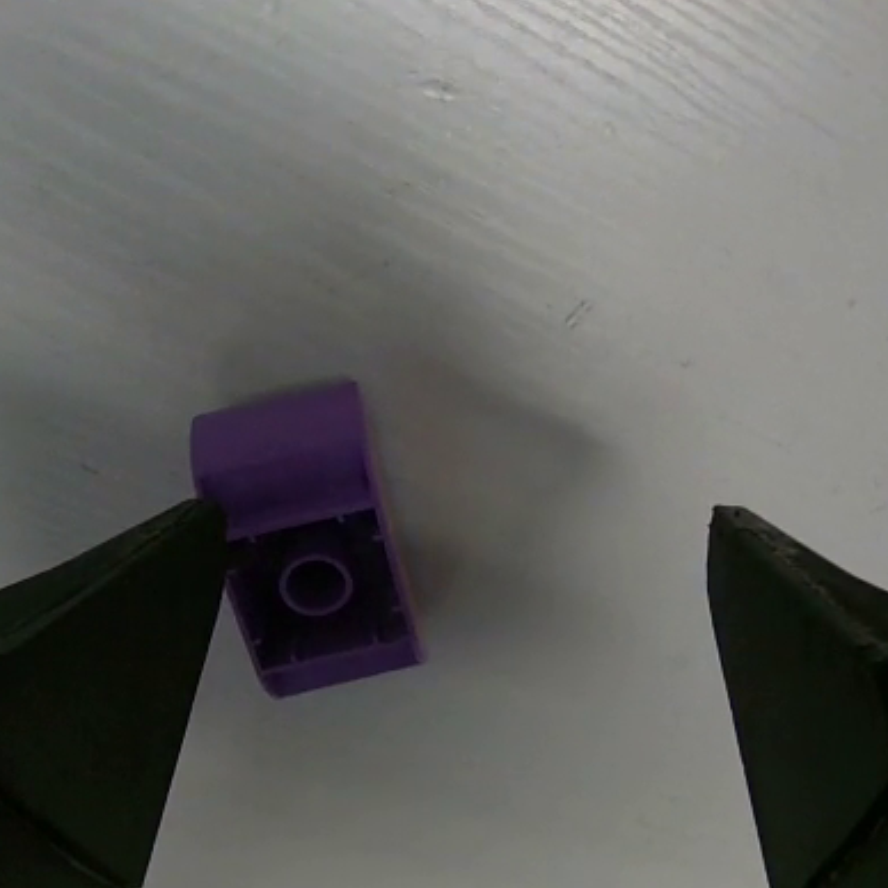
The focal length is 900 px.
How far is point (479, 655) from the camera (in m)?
0.20
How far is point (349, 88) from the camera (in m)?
0.15
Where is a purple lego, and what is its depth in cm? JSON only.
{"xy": [314, 580], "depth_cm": 16.9}
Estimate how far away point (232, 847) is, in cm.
21.7
